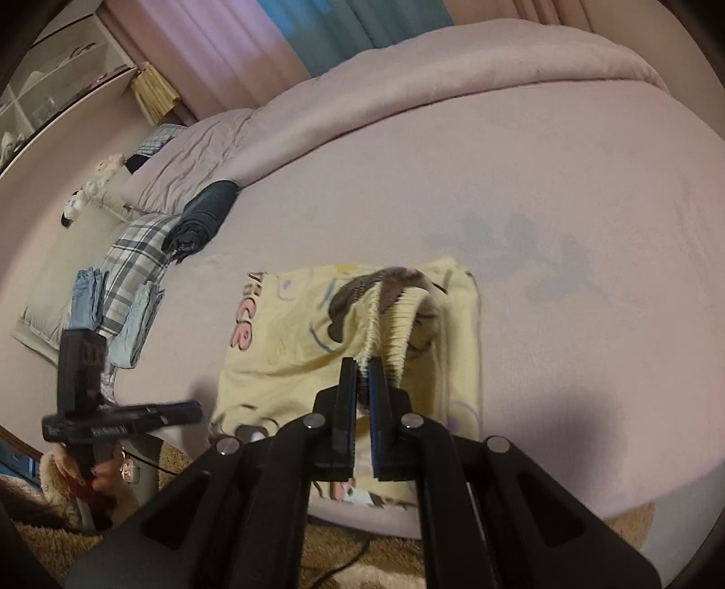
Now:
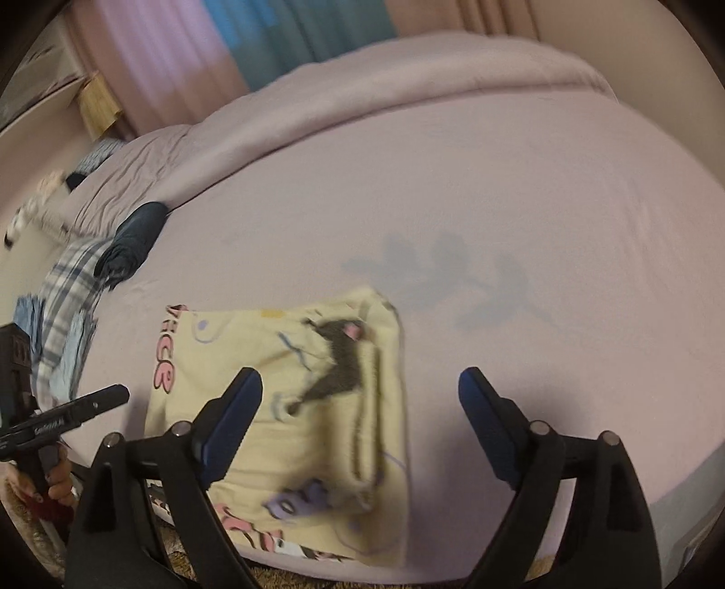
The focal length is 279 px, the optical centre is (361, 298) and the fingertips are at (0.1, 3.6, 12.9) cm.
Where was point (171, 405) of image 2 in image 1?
[247, 361]
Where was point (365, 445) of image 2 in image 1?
[442, 395]
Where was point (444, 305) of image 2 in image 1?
[516, 277]
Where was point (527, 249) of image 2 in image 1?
[587, 234]
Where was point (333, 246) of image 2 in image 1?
[415, 222]
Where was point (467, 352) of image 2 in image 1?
[535, 319]
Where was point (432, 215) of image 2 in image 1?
[505, 198]
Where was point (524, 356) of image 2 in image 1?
[585, 327]
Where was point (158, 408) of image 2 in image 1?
[232, 365]
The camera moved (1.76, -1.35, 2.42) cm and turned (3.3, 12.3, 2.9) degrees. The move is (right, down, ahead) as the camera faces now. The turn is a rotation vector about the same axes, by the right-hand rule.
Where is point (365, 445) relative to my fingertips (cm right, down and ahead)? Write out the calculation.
Match in image 1: (442, 395)
Lens distortion: too large to triangulate
Depth by eye ≈ 14.0 cm
Right of the camera ≈ 0.2 cm
Down from the camera ≈ 8.2 cm
Offset = (right, down, depth) - fingertips = (0.2, 8.2, 14.0) - (0.1, 3.6, 12.9) = (0.1, 4.6, 1.1) cm
Would closing now pinch that exact spot? no
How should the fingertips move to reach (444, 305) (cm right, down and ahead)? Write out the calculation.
Match in image 1: (516, 277)
Lens distortion: too large to triangulate
Depth by eye ≈ 17.9 cm
Right of the camera ≈ 5.5 cm
Down from the camera ≈ 0.5 cm
Offset = (right, down, depth) - fingertips = (5.5, 0.5, 17.9) - (0.1, 3.6, 12.9) = (5.4, -3.1, 5.0) cm
Would closing now pinch that exact spot? no
